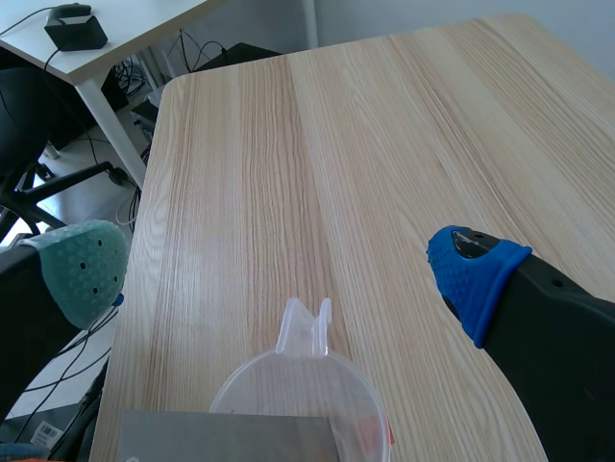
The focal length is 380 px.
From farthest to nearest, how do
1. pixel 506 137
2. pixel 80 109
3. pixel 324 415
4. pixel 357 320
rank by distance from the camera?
1. pixel 80 109
2. pixel 506 137
3. pixel 357 320
4. pixel 324 415

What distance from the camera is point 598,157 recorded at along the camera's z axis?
0.390m

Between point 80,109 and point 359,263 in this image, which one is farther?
point 80,109

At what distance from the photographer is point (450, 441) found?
0.247 metres

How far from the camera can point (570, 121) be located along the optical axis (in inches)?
16.94

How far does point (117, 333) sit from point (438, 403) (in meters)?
0.276

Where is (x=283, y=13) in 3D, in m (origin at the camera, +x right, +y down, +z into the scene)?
(-0.093, -0.674, 1.170)

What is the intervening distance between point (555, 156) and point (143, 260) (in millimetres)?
449

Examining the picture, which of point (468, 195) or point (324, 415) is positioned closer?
point (324, 415)

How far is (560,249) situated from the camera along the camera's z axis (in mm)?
326

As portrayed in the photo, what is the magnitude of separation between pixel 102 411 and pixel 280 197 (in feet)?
0.830

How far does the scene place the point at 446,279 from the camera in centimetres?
10.6

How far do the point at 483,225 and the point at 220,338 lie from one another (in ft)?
0.856

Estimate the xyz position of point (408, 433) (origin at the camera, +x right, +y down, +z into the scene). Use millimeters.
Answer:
(65, 139, 254)

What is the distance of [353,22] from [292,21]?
0.238 m

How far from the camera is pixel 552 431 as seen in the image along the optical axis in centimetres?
7.6

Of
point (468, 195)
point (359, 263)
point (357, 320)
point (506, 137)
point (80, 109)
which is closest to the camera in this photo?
point (357, 320)

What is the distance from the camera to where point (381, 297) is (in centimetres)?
32.2

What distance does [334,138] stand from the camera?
471 millimetres

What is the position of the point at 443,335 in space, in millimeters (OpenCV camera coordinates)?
(102, 83, 294)

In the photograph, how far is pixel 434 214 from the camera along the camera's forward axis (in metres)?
0.373

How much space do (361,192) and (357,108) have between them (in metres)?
0.161

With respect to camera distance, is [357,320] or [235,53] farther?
[235,53]
